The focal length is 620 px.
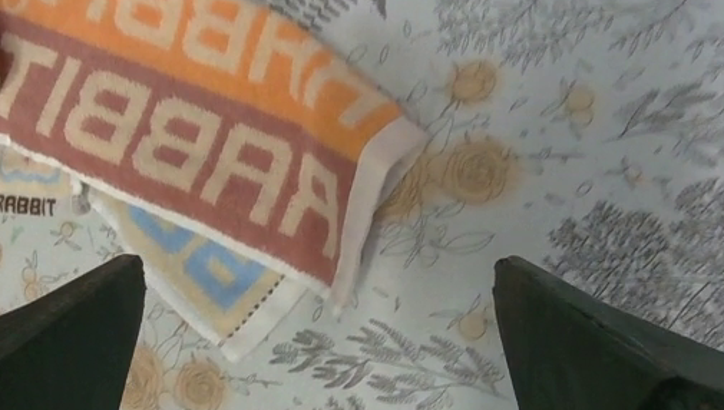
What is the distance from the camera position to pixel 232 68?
297mm

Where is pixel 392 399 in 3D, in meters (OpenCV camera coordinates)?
(0.013, 0.088, 0.284)

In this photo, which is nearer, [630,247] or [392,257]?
[630,247]

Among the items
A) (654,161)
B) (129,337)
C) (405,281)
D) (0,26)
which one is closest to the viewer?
(129,337)

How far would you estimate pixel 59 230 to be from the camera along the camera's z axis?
1.094 feet

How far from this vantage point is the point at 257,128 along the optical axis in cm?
29.5

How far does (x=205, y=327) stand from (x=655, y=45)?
23.5 cm

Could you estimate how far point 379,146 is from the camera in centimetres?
24.7

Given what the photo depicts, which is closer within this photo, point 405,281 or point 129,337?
point 129,337

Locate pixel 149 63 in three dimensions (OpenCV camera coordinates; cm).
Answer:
(-10.6, -7.1, 30.3)

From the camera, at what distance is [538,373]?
12.3 centimetres

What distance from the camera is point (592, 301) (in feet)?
0.370

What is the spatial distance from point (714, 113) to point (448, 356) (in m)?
0.146

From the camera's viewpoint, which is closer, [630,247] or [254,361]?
[630,247]

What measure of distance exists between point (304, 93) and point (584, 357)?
0.196 m

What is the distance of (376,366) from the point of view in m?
0.286

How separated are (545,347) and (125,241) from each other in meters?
0.251

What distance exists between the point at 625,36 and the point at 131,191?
0.234 m

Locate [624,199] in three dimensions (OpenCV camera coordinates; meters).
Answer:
(0.107, -0.002, 0.261)

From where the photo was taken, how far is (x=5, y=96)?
30.4cm

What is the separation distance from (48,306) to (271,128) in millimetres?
195

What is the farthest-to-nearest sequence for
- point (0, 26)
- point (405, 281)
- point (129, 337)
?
point (0, 26) > point (405, 281) > point (129, 337)

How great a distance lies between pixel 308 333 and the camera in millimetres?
295
